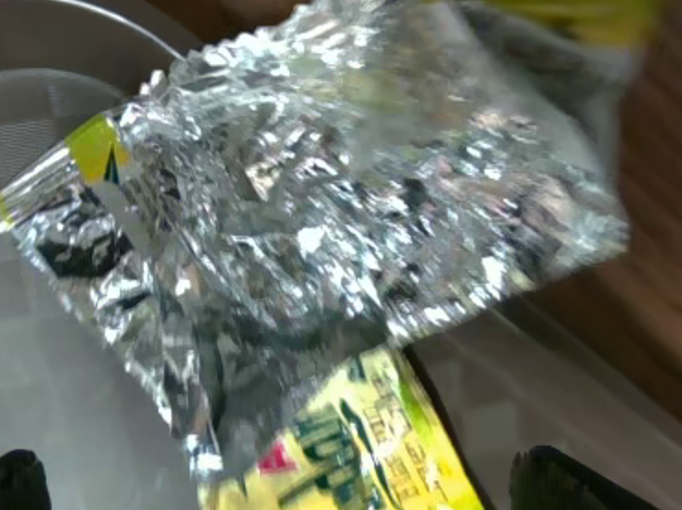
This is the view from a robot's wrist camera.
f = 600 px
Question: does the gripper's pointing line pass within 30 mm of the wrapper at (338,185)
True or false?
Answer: false

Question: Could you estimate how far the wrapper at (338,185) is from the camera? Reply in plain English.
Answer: I'd estimate 89 mm.

